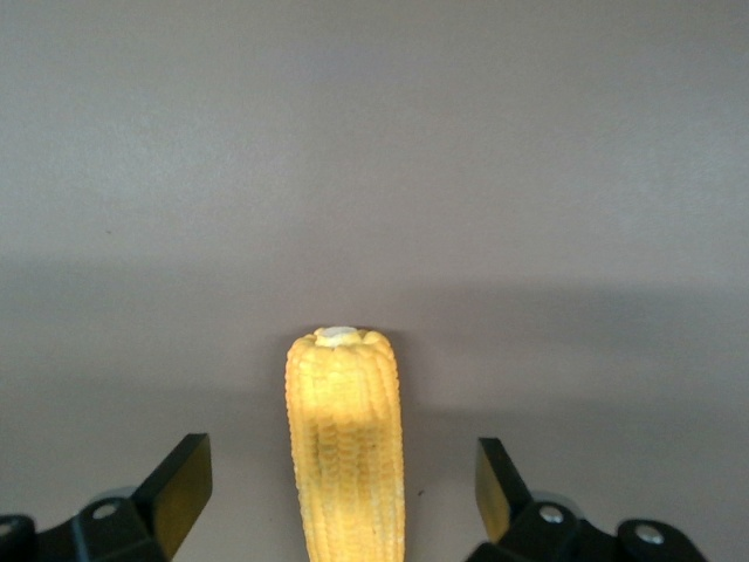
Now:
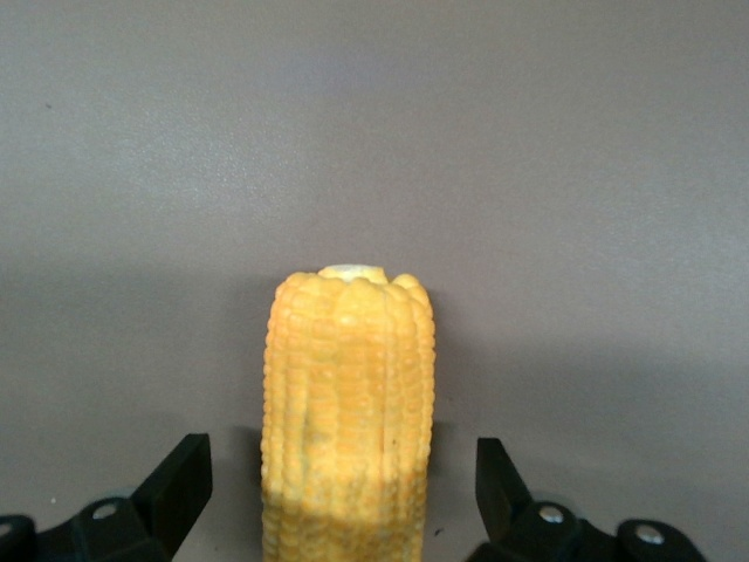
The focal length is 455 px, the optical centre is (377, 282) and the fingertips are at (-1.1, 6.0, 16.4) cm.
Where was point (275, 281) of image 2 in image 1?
[286, 338]
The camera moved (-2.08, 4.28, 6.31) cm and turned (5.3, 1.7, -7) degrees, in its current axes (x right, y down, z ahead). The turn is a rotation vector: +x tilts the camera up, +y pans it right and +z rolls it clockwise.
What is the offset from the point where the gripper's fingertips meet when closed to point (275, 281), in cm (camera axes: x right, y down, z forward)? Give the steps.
In image 1: (286, 338)
Lens distortion: small
With the camera's turn undone = (286, 338) rotated by (-5.3, -1.7, 7) degrees = (262, 369)
Shift in y = 369 - 281 = 88 px
Pixels from centre = 369 - 282 = 87 px
Depth = (focal length * move down - pixels from centre * move ahead) / shift = (455 * 4.28 - 87 * 6.31) / 88 = (1947.4 - 548.97) / 88 = 1398.43 / 88 = 15.9 cm
Right of the camera = (x - centre x) * depth / focal length = (275 - 377) * 15.9 / 455 = -3.6 cm
Down from the camera = (y - centre y) * depth / focal length = (281 - 282) * 15.9 / 455 = 0.0 cm
Offset = (right, down, depth) - fingertips = (-3.6, 0.0, 15.9) - (-1.1, 6.0, 16.4) = (-2.5, -6.0, -0.5) cm
Is that point where the fingertips would close? no
